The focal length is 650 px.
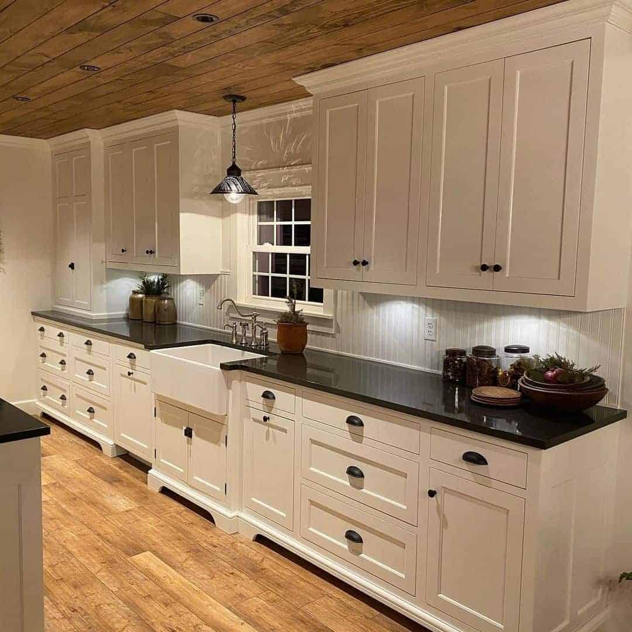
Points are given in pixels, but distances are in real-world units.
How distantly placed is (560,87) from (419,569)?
1.91m

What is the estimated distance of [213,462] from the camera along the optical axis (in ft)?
11.9

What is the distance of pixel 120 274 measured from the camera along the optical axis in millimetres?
5484

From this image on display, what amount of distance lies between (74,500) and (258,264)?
1885mm

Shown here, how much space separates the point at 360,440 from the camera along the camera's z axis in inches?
111

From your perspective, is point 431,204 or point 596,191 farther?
point 431,204

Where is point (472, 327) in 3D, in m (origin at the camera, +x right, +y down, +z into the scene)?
(0.74, 0.06, 3.07)

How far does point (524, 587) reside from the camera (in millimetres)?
2268

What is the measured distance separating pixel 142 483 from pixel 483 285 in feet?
8.95

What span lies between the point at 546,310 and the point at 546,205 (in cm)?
53

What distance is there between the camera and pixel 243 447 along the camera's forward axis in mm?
3455

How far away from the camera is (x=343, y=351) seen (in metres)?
3.75

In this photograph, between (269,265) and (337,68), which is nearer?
(337,68)

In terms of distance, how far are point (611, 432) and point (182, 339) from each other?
2728mm

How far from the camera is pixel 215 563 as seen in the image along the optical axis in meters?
3.23

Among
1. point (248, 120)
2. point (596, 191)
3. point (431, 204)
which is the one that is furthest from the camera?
point (248, 120)

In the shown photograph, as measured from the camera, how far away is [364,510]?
2.82 metres

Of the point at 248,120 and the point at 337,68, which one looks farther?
the point at 248,120

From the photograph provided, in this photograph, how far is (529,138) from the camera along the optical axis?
2.46 metres

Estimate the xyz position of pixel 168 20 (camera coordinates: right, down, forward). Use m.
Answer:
(-0.58, -1.16, 2.57)

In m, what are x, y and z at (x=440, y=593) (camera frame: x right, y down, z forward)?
(0.49, 1.08, 2.54)

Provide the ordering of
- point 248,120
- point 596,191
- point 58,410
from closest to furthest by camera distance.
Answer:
point 596,191
point 248,120
point 58,410

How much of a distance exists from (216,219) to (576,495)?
120 inches
